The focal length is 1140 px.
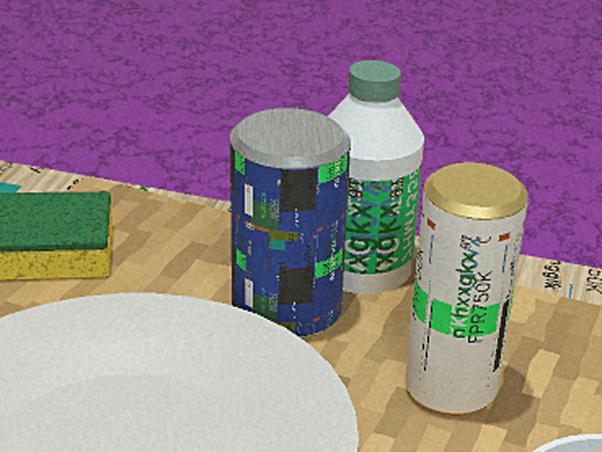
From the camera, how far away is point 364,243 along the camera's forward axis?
2.300 ft

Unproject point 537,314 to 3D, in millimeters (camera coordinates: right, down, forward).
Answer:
(148, 55, 706)

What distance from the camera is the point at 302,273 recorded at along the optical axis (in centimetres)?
64.9

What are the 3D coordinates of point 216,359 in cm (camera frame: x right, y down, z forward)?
(-4.7, 7.5, 64.6)

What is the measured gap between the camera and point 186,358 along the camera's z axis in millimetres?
649

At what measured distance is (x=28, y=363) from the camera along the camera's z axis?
639mm

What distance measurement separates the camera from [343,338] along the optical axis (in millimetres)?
681

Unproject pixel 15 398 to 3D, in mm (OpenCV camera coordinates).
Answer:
(-149, 91, 621)

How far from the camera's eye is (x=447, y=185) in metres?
0.57

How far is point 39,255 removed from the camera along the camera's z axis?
0.71 meters

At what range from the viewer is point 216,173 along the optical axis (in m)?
2.46

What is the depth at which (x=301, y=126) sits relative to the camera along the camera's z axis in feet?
2.11
